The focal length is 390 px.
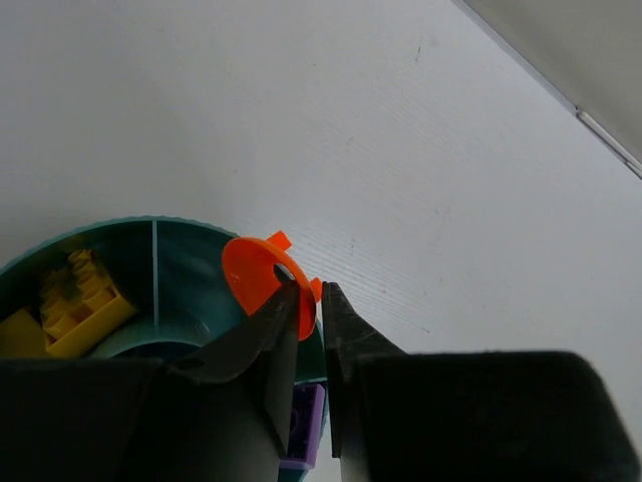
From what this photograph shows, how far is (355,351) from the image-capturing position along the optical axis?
80mm

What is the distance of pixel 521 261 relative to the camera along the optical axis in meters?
0.370

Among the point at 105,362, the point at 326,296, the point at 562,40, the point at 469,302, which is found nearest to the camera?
the point at 105,362

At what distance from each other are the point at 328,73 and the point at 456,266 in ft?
0.620

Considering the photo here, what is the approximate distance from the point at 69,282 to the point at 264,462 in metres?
0.142

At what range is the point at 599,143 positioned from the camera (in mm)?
426

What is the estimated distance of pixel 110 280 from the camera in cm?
16.7

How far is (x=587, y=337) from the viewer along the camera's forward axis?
408mm

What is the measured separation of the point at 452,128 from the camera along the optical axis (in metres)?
0.339

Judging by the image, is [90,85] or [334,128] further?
[334,128]

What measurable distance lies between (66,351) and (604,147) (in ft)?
1.700

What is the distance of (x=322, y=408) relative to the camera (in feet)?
0.571

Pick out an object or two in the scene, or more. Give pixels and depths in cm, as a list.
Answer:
- flat round orange lego (256, 276): 16.4 cm
- purple brick (302, 428): 17.0 cm

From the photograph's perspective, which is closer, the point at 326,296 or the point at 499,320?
the point at 326,296

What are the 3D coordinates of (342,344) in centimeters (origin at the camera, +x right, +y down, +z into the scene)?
(0.4, 2.1, 8.5)

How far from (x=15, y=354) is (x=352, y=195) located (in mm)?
219

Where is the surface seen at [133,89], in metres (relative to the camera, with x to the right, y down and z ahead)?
(-0.115, -0.095, 0.236)

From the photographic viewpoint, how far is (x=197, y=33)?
25.2 centimetres
